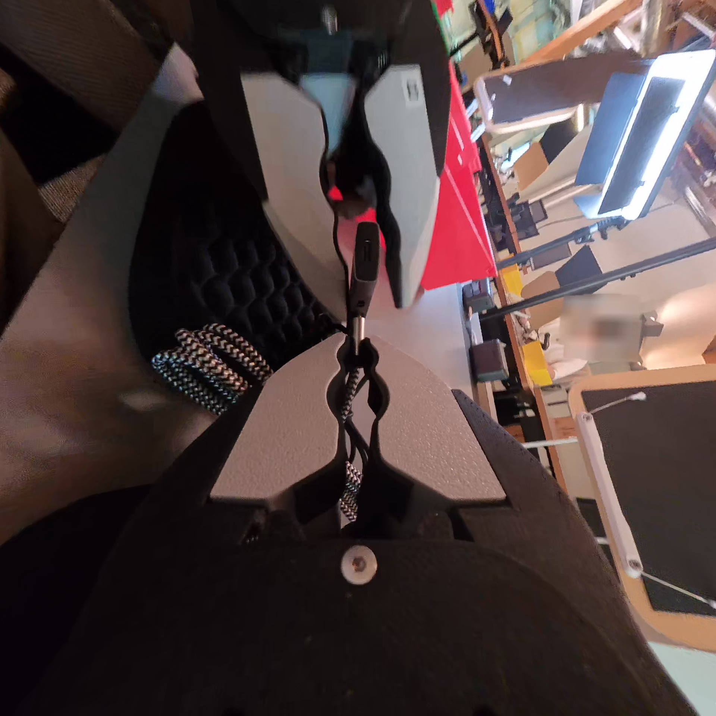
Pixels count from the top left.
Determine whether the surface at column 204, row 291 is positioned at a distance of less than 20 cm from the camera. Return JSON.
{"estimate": true}
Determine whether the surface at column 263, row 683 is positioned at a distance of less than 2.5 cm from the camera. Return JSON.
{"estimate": false}
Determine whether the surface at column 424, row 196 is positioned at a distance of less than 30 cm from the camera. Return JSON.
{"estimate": true}
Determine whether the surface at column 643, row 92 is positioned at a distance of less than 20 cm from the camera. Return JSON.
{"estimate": false}
